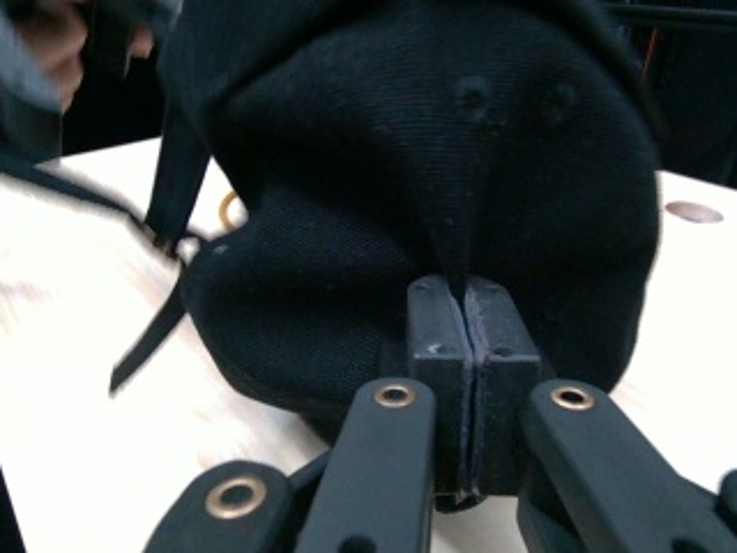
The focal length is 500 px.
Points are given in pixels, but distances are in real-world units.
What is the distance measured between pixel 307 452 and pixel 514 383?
179 mm

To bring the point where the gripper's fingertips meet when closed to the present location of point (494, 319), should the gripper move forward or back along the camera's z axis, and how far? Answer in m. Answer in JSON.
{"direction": "back", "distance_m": 0.028}

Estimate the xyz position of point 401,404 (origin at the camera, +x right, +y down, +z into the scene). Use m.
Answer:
(0.005, 0.017, 0.067)

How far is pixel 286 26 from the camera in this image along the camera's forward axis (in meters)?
0.092

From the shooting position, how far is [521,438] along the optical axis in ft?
0.237

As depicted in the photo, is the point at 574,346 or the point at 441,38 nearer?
the point at 441,38

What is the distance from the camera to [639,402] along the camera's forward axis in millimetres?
246

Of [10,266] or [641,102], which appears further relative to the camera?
[10,266]

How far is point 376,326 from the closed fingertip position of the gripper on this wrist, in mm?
15

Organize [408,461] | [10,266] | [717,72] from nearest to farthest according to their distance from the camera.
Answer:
[408,461], [10,266], [717,72]

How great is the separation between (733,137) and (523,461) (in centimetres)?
164.2

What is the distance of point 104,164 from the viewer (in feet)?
1.861

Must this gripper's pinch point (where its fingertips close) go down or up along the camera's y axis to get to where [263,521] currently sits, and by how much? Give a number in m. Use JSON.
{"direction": "down", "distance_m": 0.019}

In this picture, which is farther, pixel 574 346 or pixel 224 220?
pixel 224 220

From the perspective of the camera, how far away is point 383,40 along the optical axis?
0.087 meters

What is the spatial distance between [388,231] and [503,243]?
2.7 cm

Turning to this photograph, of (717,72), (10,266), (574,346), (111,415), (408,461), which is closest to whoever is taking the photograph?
(408,461)

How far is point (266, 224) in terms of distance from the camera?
10.8 centimetres

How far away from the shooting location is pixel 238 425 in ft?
0.813

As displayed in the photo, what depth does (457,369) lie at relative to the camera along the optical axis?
75mm

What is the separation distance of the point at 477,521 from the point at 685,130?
1631 mm

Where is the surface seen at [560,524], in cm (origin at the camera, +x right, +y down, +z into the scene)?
(2.6, 3.3, 6.5)

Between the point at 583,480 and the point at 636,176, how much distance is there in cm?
7.1

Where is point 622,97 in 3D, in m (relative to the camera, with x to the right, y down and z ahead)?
(0.049, -0.034, 0.092)

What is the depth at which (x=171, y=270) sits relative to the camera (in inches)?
14.69

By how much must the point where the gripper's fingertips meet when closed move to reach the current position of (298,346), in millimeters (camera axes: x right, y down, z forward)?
(-33, 10, 9)
